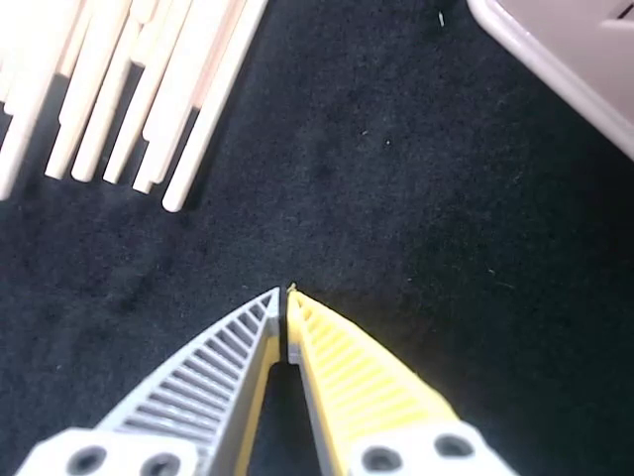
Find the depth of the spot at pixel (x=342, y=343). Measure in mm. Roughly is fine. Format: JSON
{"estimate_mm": 106}

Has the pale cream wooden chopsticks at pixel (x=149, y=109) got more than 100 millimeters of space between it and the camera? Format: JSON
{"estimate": true}

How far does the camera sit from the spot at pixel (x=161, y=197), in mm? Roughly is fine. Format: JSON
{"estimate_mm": 163}

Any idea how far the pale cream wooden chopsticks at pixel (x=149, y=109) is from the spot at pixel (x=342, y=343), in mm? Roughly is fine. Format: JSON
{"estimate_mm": 111}

